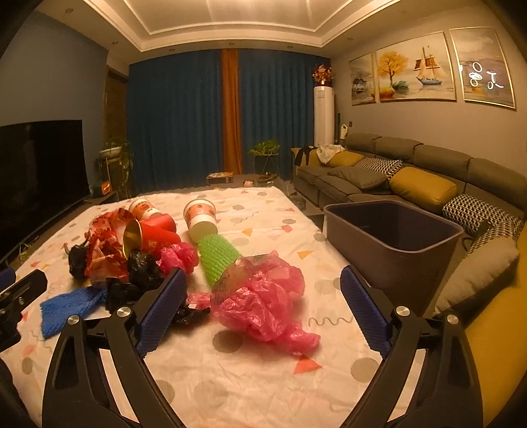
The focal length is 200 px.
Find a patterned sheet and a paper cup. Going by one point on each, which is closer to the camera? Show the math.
Patterned sheet: pixel (218, 378), depth ≈ 14.3 cm
Paper cup: pixel (200, 211), depth ≈ 38.1 cm
Comparison: 14.3 < 38.1
Answer: patterned sheet
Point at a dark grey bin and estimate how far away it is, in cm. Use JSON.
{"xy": [401, 269], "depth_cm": 20.7}
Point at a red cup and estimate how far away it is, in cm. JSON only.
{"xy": [165, 222], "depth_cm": 36.8}
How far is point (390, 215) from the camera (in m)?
0.43
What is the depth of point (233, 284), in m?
0.20
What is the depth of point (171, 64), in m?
2.51
